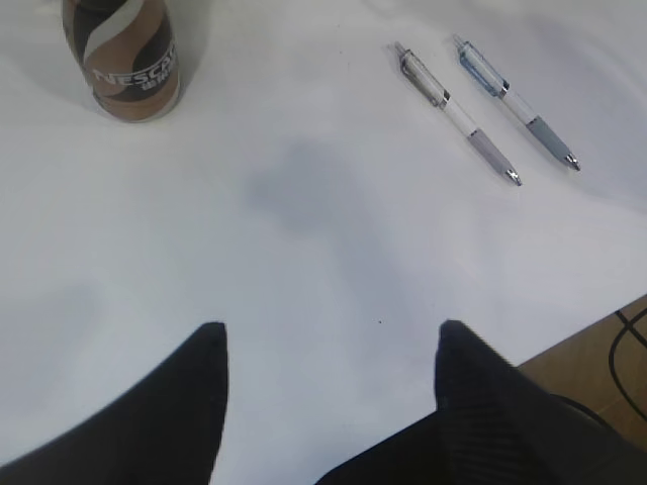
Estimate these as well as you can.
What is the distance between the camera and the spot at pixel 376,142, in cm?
37.7 cm.
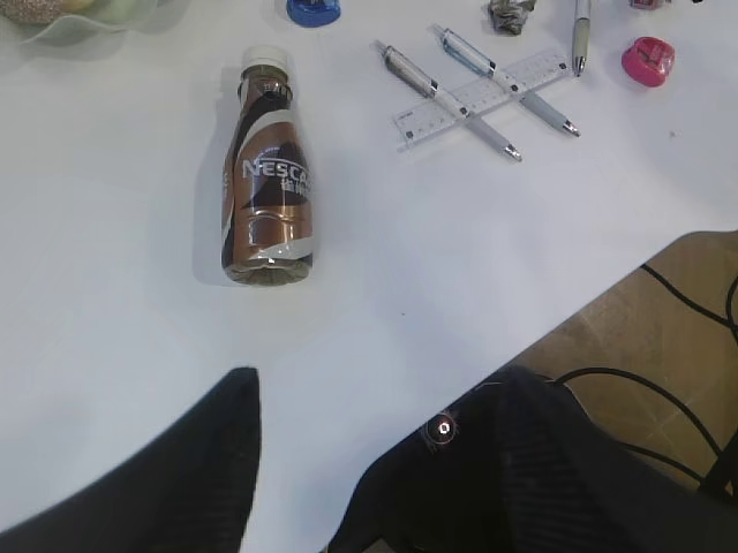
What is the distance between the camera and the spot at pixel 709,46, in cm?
51.8 cm.
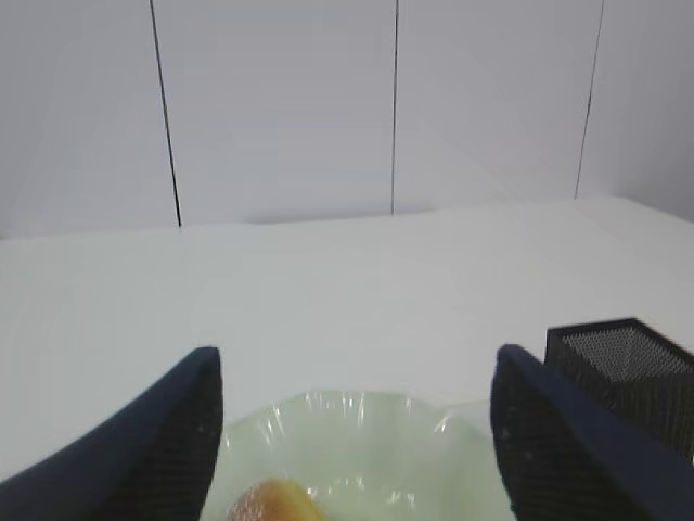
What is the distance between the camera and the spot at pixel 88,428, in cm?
45.4 cm.
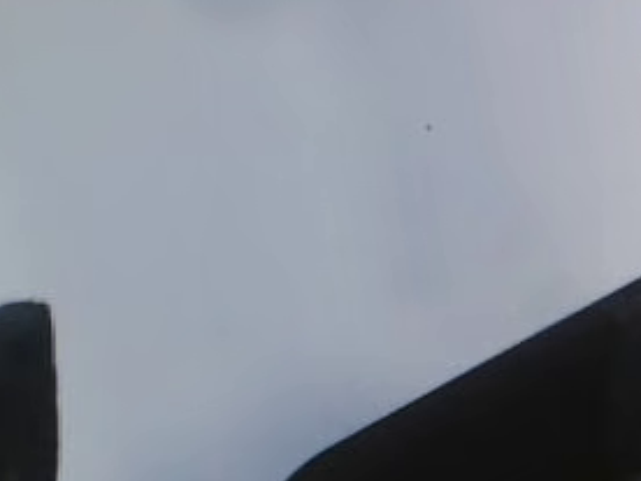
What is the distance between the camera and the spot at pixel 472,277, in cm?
34.6 cm.
